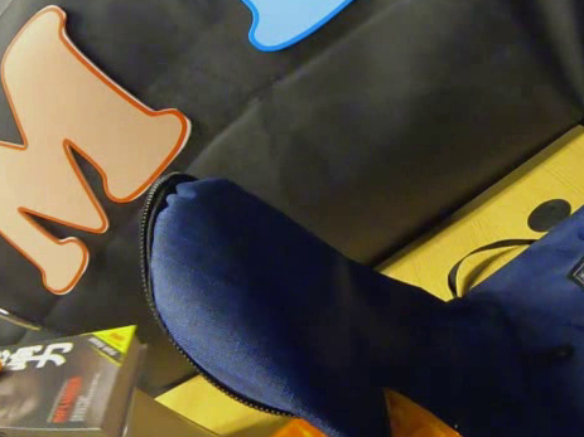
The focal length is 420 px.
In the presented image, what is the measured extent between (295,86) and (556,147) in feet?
1.167

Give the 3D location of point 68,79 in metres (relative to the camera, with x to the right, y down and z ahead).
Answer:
(-0.281, -0.187, 0.413)

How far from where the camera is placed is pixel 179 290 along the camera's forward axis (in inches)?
4.50

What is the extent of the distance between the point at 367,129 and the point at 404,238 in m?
0.181

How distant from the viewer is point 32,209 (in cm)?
48.1

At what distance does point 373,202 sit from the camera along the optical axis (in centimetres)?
48.2

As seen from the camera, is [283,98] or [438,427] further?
[283,98]

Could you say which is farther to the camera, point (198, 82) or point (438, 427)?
point (198, 82)

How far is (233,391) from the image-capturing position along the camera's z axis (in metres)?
0.109

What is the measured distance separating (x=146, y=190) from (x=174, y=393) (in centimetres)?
49.1

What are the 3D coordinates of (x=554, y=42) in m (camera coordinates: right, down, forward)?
(0.307, -0.253, 0.373)

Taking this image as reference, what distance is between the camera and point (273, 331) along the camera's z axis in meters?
0.110

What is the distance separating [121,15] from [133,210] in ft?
0.891

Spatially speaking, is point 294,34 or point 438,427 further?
point 294,34

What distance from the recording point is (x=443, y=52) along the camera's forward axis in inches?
15.33

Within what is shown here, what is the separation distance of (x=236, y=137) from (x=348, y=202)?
0.520ft

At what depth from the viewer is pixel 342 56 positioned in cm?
39.9

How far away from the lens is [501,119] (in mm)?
429

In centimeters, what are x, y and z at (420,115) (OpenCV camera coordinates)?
(14.2, -13.4, 42.6)

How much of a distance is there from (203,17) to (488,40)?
32.1 centimetres

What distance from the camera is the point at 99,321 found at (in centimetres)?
59.6
